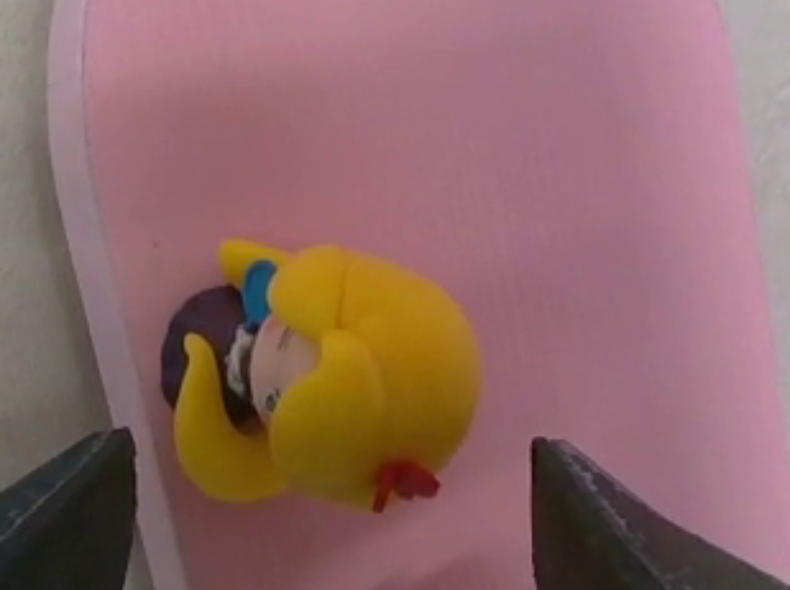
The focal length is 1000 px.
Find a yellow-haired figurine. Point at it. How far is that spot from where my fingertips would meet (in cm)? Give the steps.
Where the fingertips would meet: at (329, 461), depth ≈ 14.8 cm
Yellow-haired figurine: at (325, 371), depth ≈ 12.5 cm
Forward = object depth − fingertip depth = 12.5 − 14.8 = -2.3 cm
Right of the fingertips ≈ 0.1 cm
Down from the fingertips ≈ -1.5 cm
Distance = √(forward² + right² + down²) = √((-2.3)² + 0.1² + (-1.5)²) = 2.7 cm
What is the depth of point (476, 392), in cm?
13.6
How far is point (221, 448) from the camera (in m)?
0.156
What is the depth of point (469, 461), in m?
0.206
